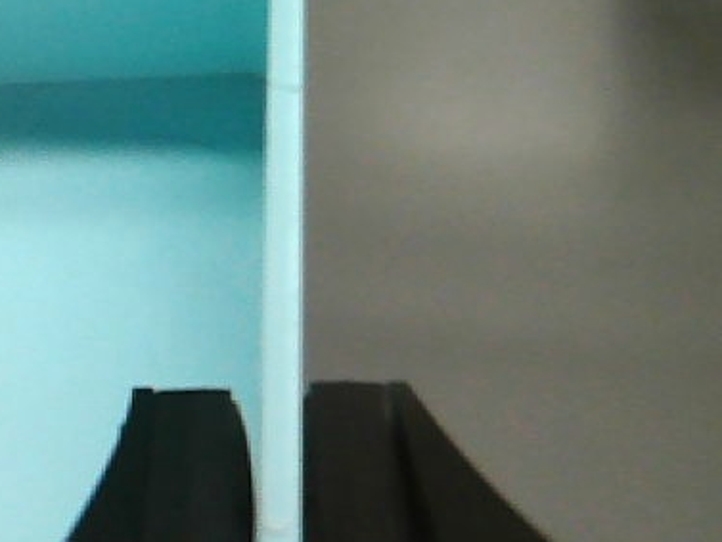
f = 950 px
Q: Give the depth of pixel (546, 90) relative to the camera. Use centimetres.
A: approx. 142.0 centimetres
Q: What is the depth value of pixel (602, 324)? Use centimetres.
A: approx. 137.2 centimetres
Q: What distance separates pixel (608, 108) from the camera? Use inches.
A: approx. 56.1 inches
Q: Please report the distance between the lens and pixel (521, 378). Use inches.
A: approx. 52.2 inches
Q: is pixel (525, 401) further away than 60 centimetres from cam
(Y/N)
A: Y
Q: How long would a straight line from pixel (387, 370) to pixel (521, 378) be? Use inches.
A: approx. 7.1 inches
